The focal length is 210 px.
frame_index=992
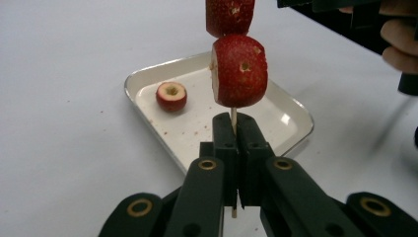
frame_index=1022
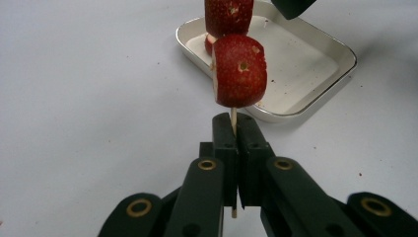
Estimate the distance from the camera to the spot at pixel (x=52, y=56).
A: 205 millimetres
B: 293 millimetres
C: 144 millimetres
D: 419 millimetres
A

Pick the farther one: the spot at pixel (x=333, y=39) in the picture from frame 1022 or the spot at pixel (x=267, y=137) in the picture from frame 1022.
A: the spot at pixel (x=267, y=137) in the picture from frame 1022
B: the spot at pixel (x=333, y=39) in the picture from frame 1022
B

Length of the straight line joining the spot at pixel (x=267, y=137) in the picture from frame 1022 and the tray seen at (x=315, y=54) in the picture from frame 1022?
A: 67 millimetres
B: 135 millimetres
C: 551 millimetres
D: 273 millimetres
B

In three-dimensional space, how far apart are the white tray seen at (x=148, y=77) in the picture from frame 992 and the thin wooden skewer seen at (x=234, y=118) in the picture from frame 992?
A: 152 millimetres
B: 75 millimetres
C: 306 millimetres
A

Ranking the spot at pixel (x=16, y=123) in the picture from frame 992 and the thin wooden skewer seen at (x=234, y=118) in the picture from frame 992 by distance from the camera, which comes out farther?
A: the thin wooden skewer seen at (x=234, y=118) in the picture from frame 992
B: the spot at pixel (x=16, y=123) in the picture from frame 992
B

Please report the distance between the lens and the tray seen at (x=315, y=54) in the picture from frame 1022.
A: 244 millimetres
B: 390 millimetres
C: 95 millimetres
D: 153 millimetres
A

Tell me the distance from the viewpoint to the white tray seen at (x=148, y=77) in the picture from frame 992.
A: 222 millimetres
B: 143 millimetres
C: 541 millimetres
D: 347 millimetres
A

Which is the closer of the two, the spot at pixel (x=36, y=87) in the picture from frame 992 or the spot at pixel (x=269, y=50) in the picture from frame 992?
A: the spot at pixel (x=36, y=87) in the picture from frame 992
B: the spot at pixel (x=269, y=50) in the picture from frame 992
A

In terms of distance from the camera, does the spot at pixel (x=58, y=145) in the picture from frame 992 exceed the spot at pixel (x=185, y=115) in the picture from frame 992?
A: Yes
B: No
B

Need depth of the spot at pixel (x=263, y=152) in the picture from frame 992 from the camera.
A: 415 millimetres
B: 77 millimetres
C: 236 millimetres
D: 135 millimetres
B

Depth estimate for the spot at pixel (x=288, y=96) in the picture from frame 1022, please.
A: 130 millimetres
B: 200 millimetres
B

